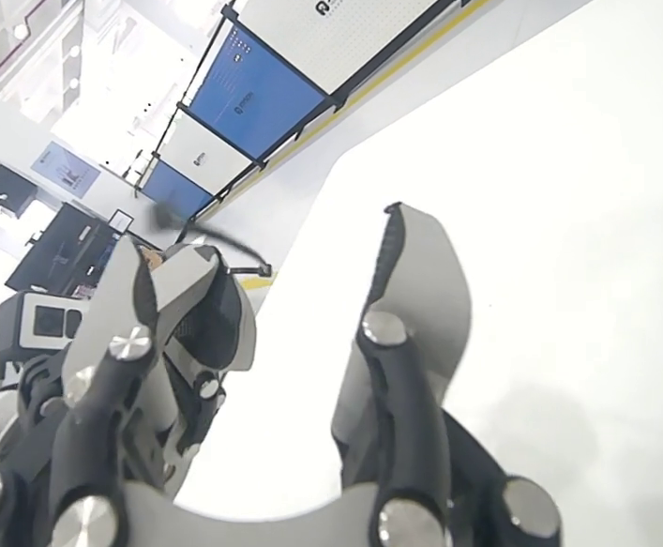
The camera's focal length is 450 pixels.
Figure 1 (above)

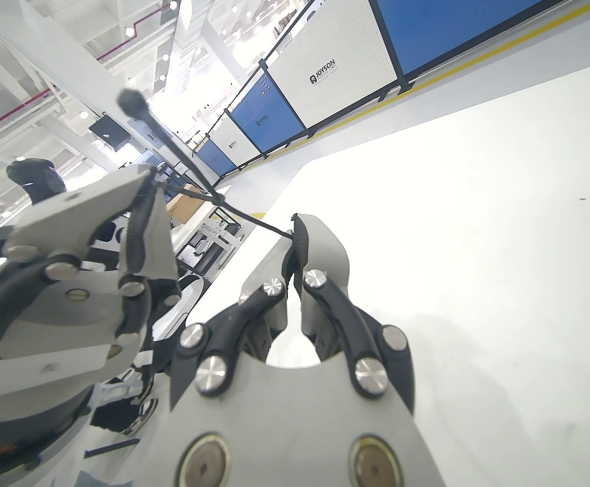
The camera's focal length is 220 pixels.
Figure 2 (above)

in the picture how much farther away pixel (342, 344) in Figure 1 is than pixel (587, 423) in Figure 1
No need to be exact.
Something like 189mm.
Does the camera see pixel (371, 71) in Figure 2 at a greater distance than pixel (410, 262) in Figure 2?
yes
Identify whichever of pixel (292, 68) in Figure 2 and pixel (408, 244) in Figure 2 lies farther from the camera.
Pixel (292, 68) in Figure 2 is the farther one.
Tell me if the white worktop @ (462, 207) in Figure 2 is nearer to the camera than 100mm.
no
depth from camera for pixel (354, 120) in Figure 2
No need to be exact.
2250mm or so.
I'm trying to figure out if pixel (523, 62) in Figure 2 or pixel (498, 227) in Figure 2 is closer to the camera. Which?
Going with pixel (498, 227) in Figure 2.
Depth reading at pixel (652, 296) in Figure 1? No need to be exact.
It's about 242mm away.
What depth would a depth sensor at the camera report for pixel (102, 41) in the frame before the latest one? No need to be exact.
That's 6439mm.
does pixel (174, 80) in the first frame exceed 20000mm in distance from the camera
no
